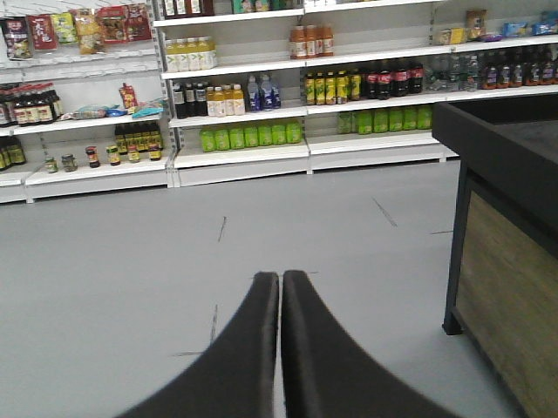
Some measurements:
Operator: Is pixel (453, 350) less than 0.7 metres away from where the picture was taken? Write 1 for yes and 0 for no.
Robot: 0
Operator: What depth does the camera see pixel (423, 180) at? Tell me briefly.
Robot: From the lens, pixel (423, 180) is about 2.63 metres away.
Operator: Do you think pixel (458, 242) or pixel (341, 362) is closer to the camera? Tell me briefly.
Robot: Of pixel (458, 242) and pixel (341, 362), the lower depth value goes to pixel (341, 362).
